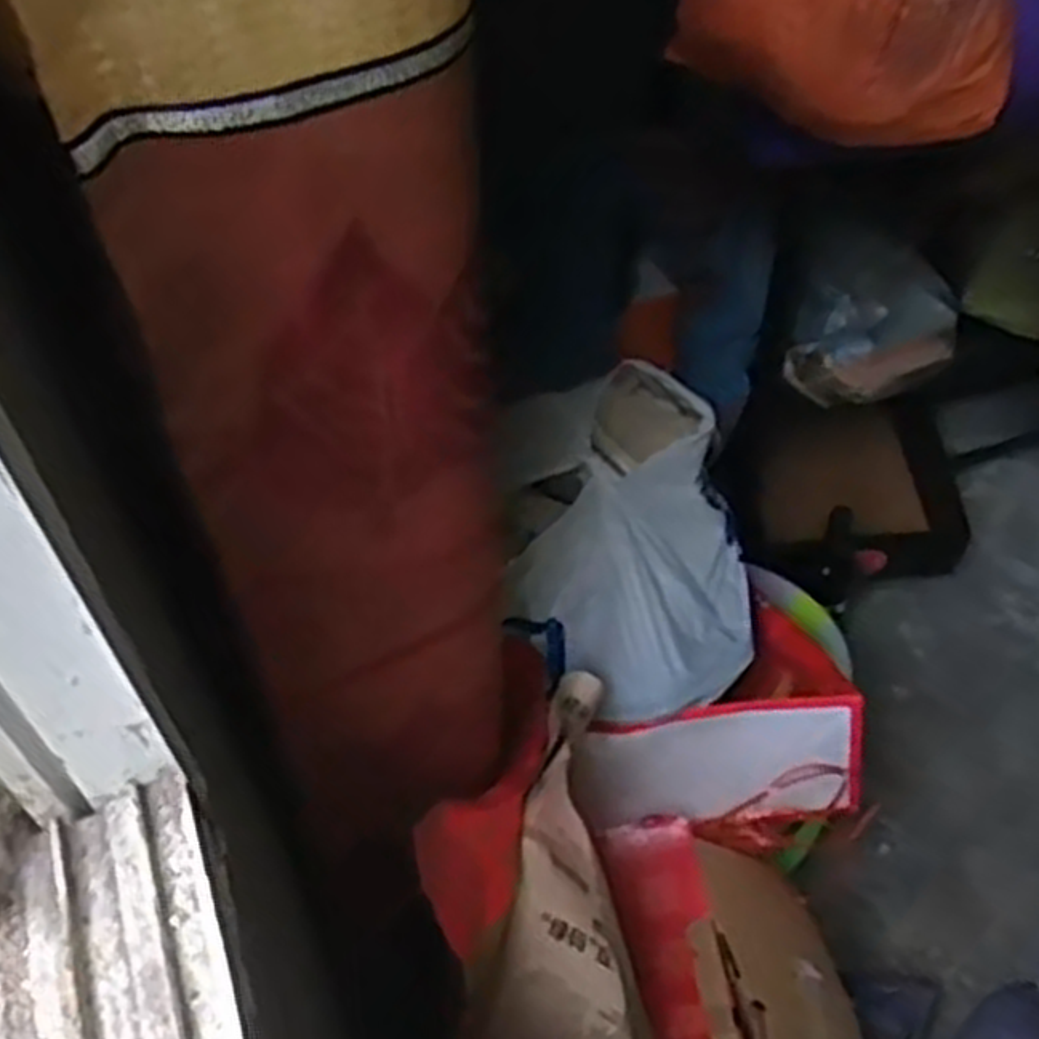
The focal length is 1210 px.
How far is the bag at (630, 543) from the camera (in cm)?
110.2
